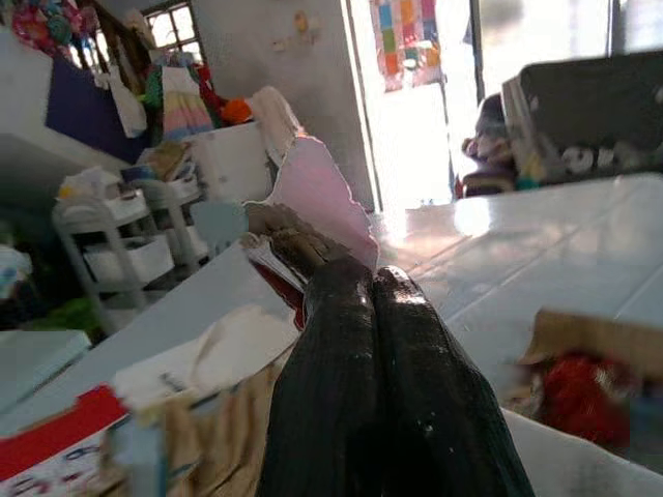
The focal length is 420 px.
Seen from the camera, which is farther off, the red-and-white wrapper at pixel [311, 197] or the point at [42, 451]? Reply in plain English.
The point at [42, 451] is deeper.
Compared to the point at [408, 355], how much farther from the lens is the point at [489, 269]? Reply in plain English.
It's 41.5 centimetres farther away.
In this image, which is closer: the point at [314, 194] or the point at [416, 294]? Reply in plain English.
That would be the point at [416, 294].
